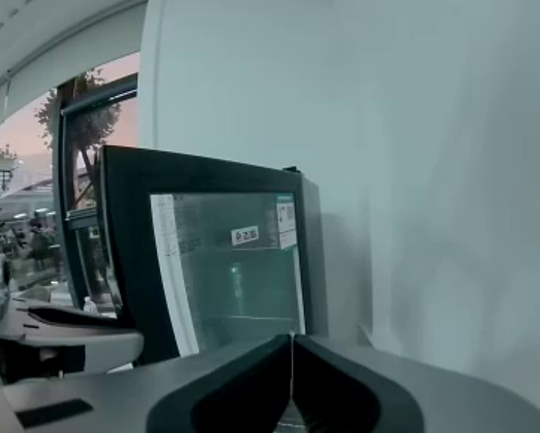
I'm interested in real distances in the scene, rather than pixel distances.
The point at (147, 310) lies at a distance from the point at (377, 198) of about 32 in.
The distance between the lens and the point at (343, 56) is 34 in.
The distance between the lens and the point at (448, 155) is 17 in.
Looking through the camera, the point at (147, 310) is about 7 in away.
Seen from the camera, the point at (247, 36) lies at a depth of 36 in.
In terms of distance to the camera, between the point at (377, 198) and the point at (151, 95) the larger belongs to the point at (151, 95).
